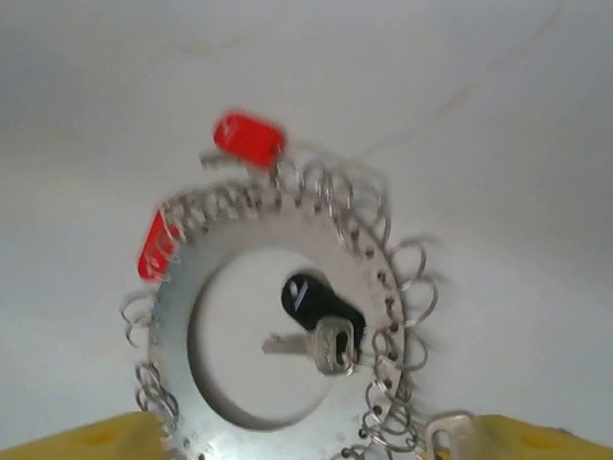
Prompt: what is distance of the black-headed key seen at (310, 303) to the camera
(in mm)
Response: 228

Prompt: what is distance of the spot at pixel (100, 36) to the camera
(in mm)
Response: 355

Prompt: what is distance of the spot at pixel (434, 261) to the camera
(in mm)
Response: 208

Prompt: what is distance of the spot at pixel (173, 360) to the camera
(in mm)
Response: 265

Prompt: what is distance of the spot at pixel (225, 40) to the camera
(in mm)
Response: 293

